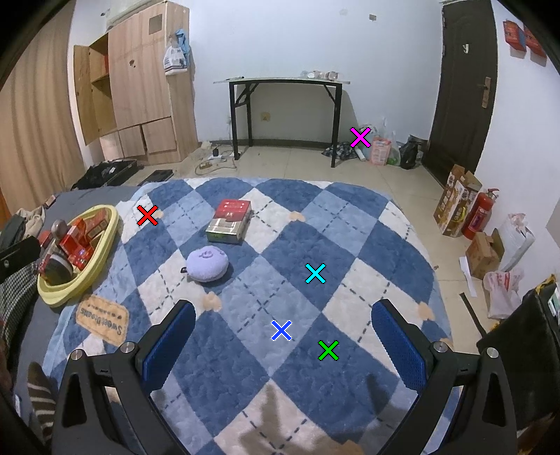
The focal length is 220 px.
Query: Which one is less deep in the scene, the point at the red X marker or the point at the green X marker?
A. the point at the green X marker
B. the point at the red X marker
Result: A
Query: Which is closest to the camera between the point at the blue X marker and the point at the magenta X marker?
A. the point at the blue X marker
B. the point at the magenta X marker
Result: A
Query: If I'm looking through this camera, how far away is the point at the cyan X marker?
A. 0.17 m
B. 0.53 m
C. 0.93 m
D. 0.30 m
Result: D
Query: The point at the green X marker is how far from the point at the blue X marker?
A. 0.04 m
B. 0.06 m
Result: B
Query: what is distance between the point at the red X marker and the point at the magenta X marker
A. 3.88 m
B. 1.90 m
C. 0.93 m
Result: B
